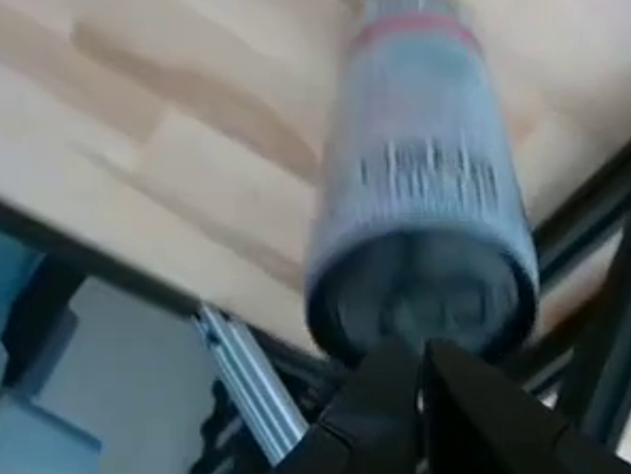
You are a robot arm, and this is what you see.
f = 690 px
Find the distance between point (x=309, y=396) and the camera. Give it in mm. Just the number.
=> 409
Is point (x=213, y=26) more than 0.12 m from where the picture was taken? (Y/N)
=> Y
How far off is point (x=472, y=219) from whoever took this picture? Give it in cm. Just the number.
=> 15
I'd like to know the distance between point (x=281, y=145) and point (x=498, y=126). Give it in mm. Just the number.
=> 140
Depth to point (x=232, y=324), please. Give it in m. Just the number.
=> 0.39
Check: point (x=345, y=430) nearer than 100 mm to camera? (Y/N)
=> Y
